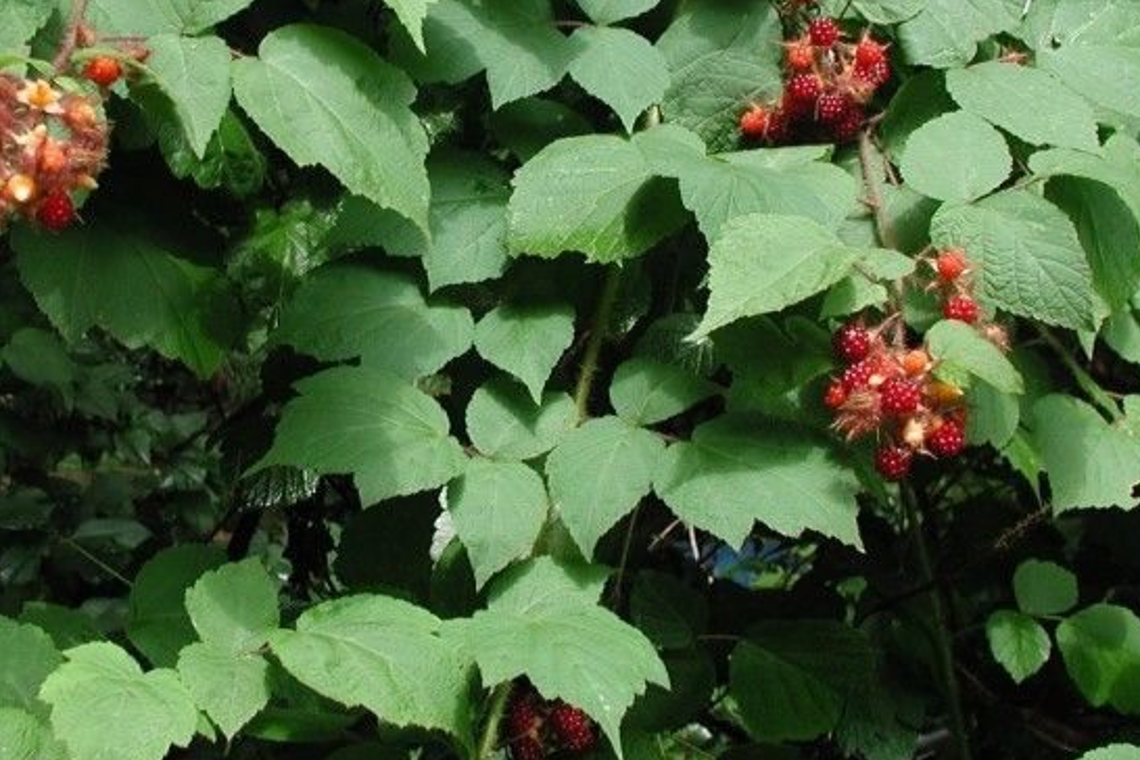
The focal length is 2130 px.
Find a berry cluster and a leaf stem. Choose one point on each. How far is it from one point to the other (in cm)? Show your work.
Berry cluster: pixel (819, 80), depth: about 62.7 cm
Leaf stem: pixel (483, 754), depth: about 57.8 cm
Offset in the image plane: about 21.1 cm
Depth offset = 62.7 - 57.8 = 4.9 cm
Distance = sqrt(offset in the image plane^2 + depth offset^2) = sqrt(21.1^2 + 4.9^2) = 21.7 cm
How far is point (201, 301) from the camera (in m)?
0.625
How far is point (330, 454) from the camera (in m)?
0.587
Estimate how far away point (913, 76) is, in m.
0.645
